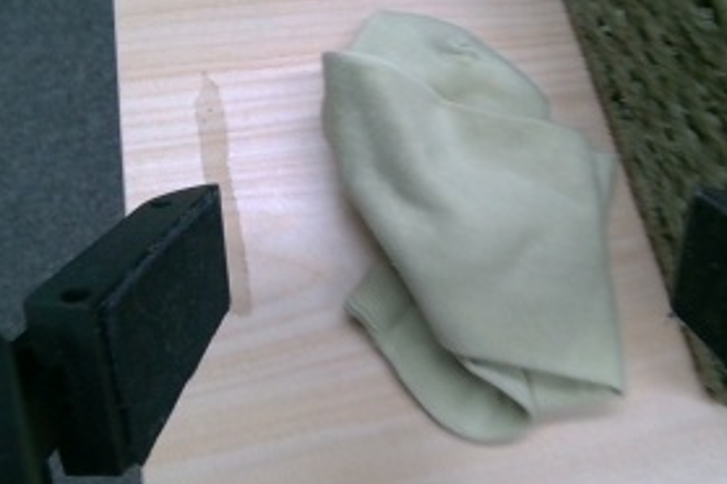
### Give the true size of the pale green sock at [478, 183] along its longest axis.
about 14.9 centimetres

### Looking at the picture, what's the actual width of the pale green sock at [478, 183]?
about 8.0 centimetres

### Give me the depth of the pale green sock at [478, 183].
about 17.7 centimetres

